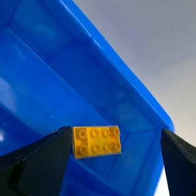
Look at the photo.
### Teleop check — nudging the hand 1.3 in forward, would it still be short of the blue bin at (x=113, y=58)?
Yes.

